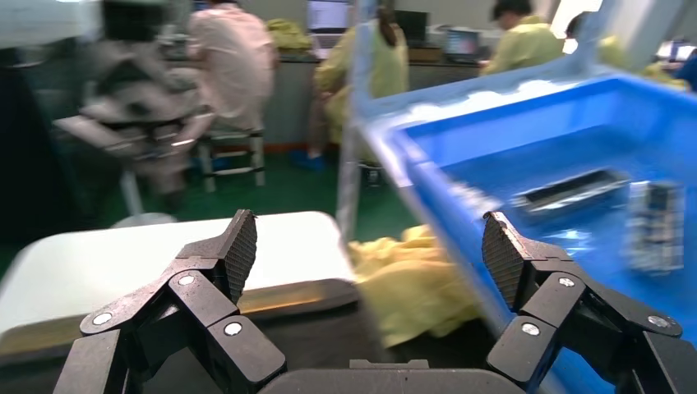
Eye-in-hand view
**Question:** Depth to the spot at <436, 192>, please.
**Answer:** About 358 millimeters from the camera.

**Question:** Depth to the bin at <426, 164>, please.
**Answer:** About 385 millimeters from the camera.

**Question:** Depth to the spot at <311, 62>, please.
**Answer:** About 2495 millimeters from the camera.

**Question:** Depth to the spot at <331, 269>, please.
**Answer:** About 701 millimeters from the camera.

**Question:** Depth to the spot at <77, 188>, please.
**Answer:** About 1764 millimeters from the camera.

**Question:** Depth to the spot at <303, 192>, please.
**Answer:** About 2433 millimeters from the camera.

